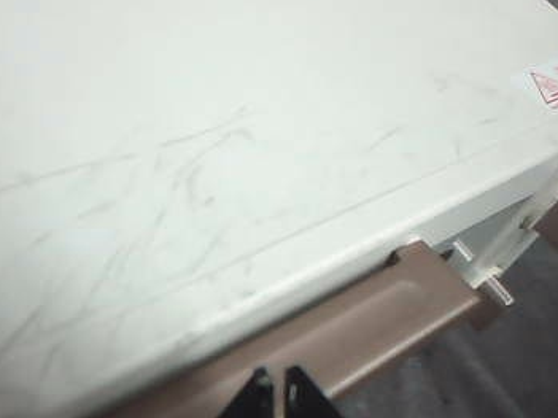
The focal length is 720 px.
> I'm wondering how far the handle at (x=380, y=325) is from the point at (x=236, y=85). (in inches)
3.4 in.
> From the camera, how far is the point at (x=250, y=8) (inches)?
10.1 in.
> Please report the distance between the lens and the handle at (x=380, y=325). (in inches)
7.9 in.
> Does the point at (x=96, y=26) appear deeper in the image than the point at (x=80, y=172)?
Yes.
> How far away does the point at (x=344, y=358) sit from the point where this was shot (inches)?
7.5 in.
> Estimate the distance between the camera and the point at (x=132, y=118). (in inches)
8.1 in.
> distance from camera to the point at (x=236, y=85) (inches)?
8.9 in.
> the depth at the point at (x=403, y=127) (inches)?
9.3 in.
